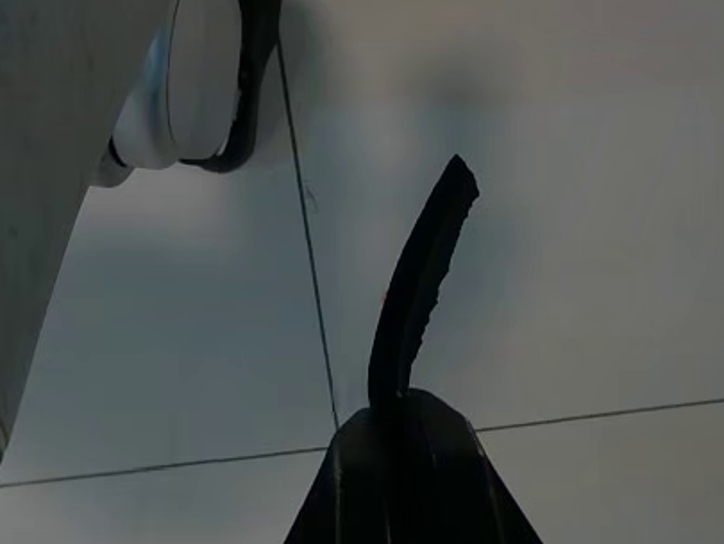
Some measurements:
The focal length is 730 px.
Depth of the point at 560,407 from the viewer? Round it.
66 cm.
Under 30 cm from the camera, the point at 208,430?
No.
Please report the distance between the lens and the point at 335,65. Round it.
56 cm.
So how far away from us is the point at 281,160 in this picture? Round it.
59 cm.
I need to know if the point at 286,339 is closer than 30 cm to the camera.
No.
